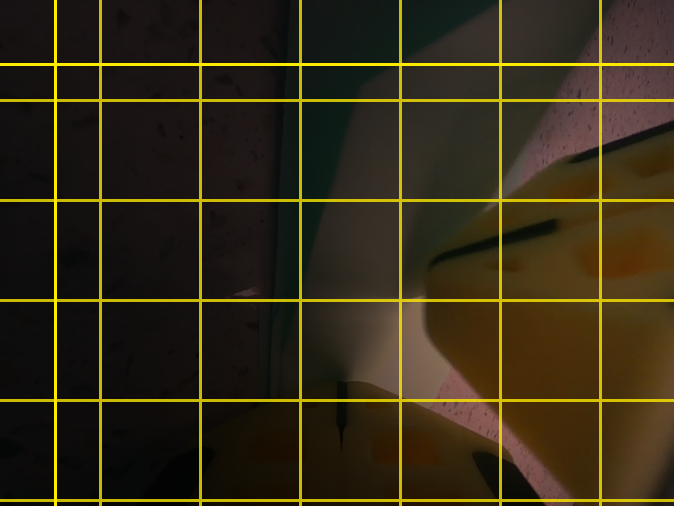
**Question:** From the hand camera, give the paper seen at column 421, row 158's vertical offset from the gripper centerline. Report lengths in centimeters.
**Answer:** Offset is 5.1cm up.

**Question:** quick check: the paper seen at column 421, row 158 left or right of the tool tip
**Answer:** The answer is right.

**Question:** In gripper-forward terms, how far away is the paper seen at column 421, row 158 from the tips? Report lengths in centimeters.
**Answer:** Roughly 1.8cm.

